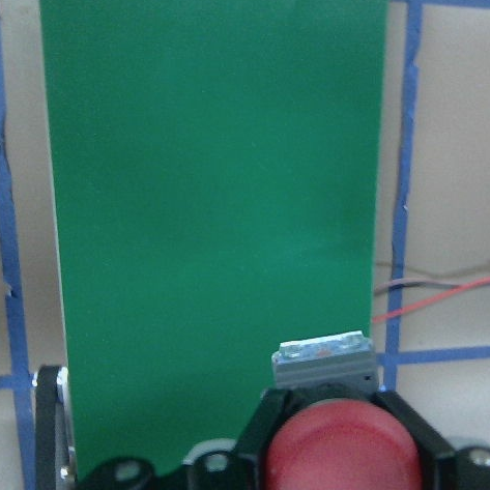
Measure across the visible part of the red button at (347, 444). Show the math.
Real size ≈ 3.8 cm
Endpoints: (270, 444), (415, 444)
Apparent size = 415 - 270 = 145 px
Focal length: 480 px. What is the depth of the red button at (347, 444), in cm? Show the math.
Depth = focal length · real size / apparent size = 480 · 3.8 / 145 = 12.6 cm
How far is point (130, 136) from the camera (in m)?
0.210
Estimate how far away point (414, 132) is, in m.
0.301
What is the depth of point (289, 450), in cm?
12.5
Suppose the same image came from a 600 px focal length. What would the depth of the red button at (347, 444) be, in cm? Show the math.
Depth = focal length · real size / apparent size = 600 · 3.8 / 145 = 15.7 cm
